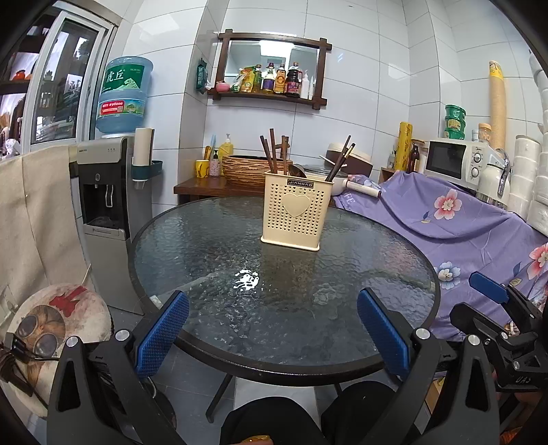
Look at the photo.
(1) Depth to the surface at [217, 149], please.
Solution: The surface at [217, 149] appears at a camera distance of 129.3 centimeters.
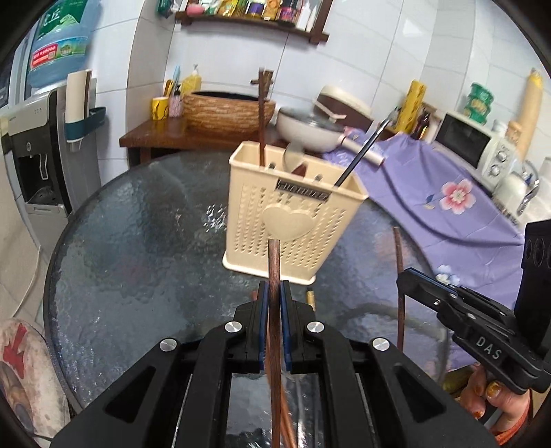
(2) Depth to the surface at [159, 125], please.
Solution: The surface at [159, 125] appears at a camera distance of 71.9 centimeters.
